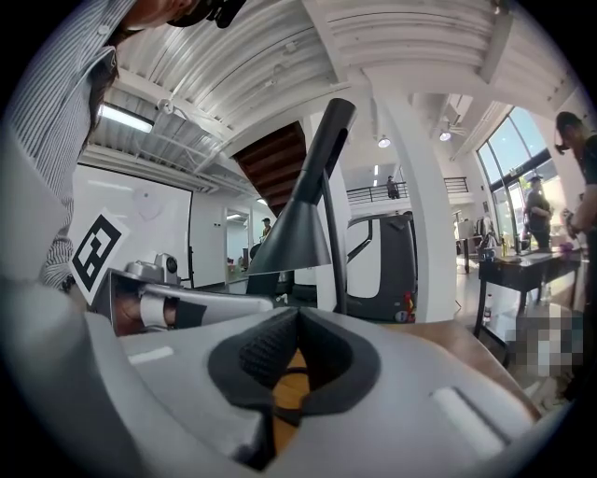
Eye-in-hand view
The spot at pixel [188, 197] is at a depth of 1.19 metres.
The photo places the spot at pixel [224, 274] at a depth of 3.26 metres.
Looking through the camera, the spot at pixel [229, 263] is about 3.54 metres away.
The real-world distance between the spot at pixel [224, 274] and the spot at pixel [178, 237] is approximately 2.47 metres.
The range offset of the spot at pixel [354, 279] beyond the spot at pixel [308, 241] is 1.19 metres.
